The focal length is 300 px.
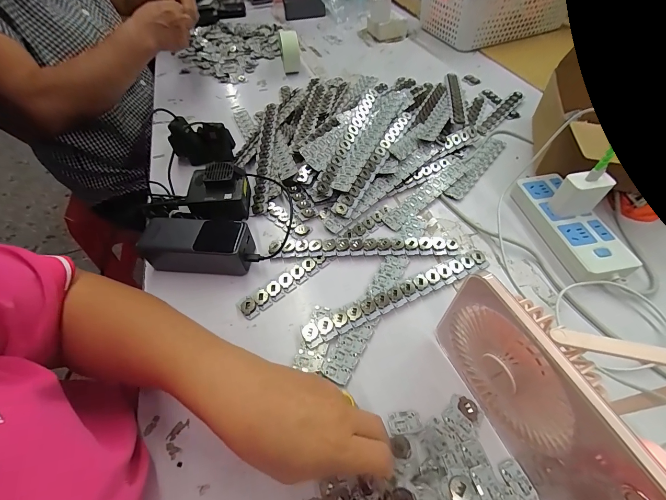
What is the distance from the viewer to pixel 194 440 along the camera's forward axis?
290 millimetres

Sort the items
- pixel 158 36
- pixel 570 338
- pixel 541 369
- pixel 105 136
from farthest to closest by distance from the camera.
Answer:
pixel 105 136 > pixel 158 36 > pixel 541 369 > pixel 570 338

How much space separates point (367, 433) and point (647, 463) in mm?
158

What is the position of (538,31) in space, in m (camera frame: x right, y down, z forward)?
(0.523, -0.558, 0.777)

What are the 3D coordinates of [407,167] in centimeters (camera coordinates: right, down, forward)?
(11.7, -13.1, 47.9)

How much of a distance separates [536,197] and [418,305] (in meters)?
0.240

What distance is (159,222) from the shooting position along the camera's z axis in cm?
38.9

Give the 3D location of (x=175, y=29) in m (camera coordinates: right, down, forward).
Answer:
(-0.300, -0.420, 0.581)

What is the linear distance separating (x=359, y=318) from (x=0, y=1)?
0.806m

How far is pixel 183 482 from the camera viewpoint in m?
0.270

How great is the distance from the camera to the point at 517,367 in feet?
0.813

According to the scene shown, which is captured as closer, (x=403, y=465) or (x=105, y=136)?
(x=403, y=465)

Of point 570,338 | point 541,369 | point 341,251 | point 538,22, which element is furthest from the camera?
point 538,22

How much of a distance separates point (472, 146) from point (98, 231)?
0.971 metres

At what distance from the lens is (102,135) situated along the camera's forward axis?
2.240 ft

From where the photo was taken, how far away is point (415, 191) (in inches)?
18.32

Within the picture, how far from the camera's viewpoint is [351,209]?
0.436 meters

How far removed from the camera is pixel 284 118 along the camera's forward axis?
56.9 centimetres

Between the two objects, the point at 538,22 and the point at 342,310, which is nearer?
the point at 342,310

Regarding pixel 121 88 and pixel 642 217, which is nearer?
pixel 642 217

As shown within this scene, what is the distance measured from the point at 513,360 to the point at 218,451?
274mm

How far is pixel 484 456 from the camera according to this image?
0.268 meters

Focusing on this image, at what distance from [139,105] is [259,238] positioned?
0.541 meters
